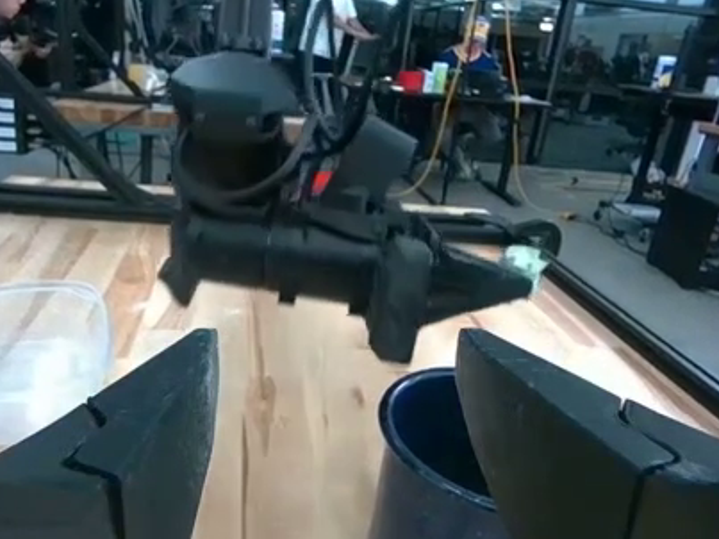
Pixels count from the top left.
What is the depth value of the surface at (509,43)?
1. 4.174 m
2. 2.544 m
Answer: 1.
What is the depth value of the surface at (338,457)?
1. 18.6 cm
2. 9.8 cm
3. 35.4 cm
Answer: 3.
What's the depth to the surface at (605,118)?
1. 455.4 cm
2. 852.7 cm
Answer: 1.
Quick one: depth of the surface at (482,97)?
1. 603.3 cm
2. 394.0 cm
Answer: 2.
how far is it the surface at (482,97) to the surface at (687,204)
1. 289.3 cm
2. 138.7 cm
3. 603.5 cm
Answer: 2.
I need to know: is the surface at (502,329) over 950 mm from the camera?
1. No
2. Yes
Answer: 1.
